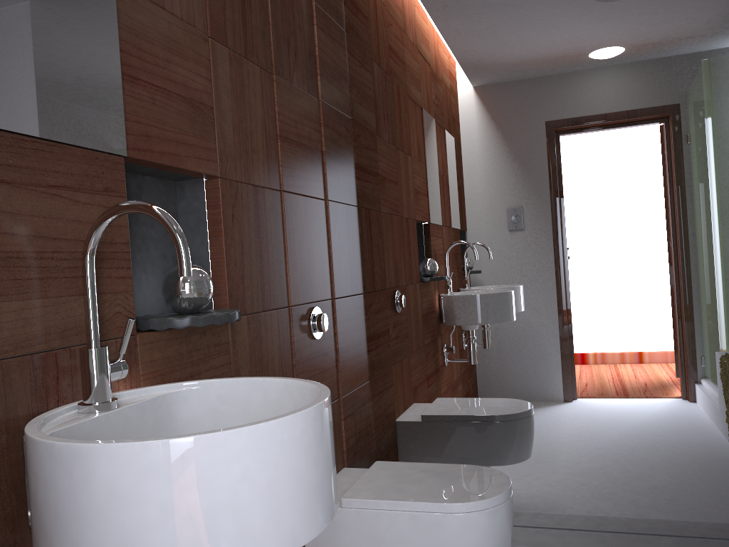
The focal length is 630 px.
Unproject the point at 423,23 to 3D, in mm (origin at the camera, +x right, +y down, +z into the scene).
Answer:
(208, -875, 2207)

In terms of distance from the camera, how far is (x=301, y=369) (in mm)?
1767

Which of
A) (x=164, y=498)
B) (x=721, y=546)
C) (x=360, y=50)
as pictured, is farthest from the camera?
(x=360, y=50)

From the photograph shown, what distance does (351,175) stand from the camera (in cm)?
225

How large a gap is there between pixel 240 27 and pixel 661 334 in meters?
1.54

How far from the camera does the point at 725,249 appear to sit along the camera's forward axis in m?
1.93

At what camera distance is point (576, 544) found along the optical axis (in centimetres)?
200

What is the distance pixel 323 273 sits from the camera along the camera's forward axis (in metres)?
1.97

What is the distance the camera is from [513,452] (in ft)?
7.06

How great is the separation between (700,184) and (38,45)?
182 centimetres

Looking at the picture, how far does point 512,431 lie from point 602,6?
1420 mm

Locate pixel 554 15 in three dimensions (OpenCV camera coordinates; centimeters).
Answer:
(62, -85, 207)

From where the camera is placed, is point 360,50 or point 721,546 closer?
point 721,546

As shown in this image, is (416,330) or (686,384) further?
(416,330)

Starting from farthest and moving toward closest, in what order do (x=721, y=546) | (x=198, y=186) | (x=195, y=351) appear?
(x=721, y=546) > (x=198, y=186) > (x=195, y=351)

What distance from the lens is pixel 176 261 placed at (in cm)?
145

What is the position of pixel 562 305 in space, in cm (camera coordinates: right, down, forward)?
(66, 10, 209)

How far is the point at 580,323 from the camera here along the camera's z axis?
207 cm

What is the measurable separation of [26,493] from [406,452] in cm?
159

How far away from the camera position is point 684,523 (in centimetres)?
199

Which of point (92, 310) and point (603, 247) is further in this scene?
point (603, 247)

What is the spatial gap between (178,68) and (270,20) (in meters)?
0.51

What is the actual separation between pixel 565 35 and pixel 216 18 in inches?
46.5
